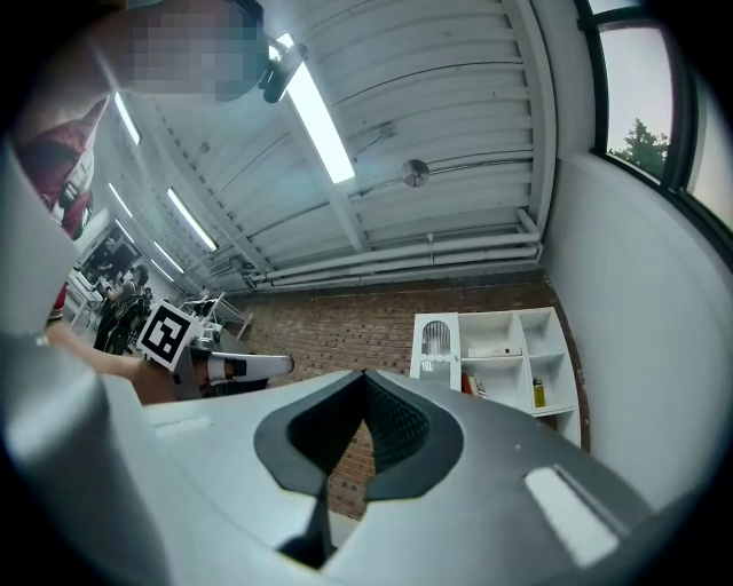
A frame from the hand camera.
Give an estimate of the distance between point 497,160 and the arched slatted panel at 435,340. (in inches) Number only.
62.6

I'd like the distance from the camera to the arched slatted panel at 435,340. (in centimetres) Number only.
107.0

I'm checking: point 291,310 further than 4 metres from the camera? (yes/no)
No

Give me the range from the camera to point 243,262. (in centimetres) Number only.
293.5

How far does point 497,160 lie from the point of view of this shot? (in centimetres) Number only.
107.5

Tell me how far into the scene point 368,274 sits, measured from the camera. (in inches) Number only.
78.2

